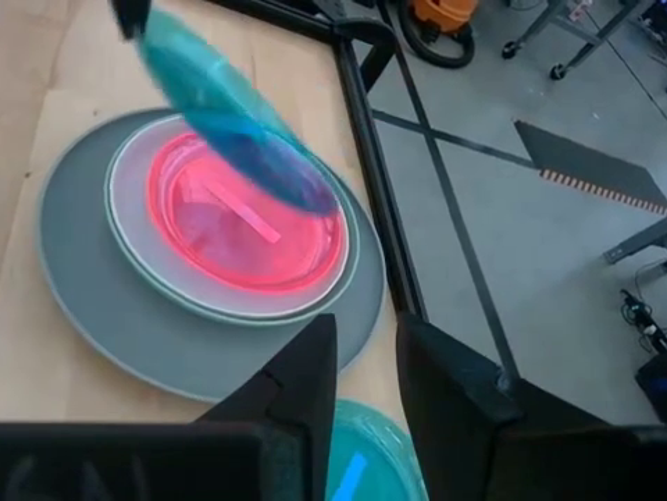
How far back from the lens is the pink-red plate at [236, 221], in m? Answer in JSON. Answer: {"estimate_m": 0.350}
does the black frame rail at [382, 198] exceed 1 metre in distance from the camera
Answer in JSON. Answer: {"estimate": false}
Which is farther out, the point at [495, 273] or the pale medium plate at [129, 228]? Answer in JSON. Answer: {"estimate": "point at [495, 273]"}
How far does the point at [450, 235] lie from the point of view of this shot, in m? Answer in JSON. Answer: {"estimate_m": 1.999}
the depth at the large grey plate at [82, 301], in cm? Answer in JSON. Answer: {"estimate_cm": 27.2}
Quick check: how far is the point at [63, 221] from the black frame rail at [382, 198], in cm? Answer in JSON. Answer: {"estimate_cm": 28.6}
